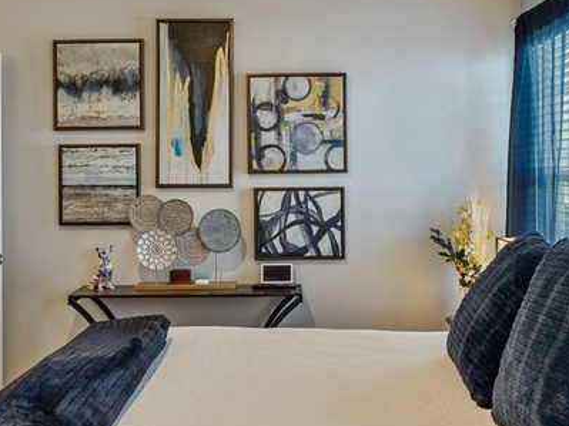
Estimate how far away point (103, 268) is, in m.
3.459
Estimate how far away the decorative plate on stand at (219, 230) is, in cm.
354.9
